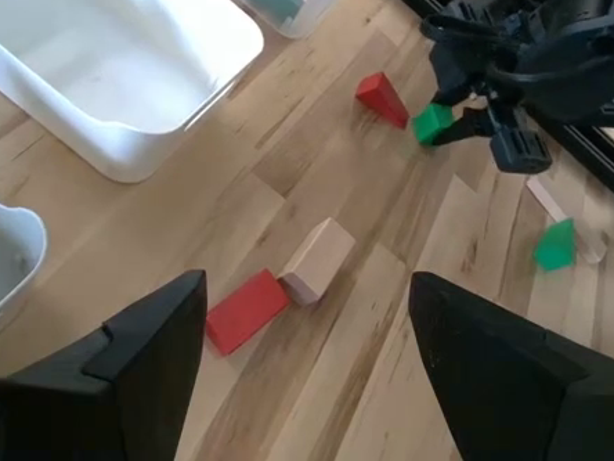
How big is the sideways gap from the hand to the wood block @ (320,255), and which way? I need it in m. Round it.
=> Laterally, the wood block @ (320,255) lies away from the gripper tips by 0.02m to the right.
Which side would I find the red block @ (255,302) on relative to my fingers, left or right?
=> Relative to my fingers, the red block @ (255,302) is on my left.
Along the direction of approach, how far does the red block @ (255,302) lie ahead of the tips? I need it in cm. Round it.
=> The gripper's remaining advance to be level with the red block @ (255,302) is 18cm.
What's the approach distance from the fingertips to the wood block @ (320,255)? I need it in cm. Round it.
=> Looking down the gripper's axis, the fingertips are behind the wood block @ (320,255) by 21cm.
